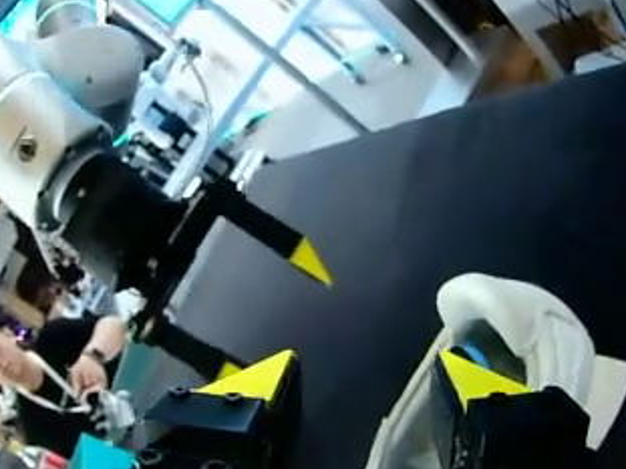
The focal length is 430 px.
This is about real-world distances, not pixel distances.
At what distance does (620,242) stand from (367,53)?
324.1 cm

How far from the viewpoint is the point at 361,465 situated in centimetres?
31.8

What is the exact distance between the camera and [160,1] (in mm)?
1237

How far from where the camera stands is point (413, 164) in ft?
1.618

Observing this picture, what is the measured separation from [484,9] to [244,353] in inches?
80.75

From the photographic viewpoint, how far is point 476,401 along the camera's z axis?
0.084 m

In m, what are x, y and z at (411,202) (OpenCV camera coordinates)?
(0.108, -0.035, 0.457)

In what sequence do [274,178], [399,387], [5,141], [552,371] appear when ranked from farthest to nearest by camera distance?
[274,178] → [399,387] → [5,141] → [552,371]

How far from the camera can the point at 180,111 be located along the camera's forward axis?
9.952 feet

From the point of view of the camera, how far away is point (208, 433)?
81mm

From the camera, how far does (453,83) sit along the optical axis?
188.7cm

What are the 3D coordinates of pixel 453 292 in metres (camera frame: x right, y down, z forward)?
(0.062, 0.027, 0.182)

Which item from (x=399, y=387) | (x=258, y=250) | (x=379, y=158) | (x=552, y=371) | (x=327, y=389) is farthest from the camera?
(x=258, y=250)

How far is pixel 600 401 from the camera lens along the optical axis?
7.32 inches

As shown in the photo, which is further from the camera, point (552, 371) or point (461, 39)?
point (461, 39)

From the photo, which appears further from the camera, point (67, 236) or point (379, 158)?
point (379, 158)

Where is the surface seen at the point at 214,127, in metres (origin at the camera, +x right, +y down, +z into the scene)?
(-0.519, -0.539, 2.119)

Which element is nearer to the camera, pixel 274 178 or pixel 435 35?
pixel 274 178

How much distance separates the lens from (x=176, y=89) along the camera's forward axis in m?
3.010

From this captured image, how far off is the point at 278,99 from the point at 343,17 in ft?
5.097

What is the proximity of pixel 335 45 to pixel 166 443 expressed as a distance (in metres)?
3.428

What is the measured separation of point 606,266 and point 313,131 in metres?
2.931

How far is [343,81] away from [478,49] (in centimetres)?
159.9
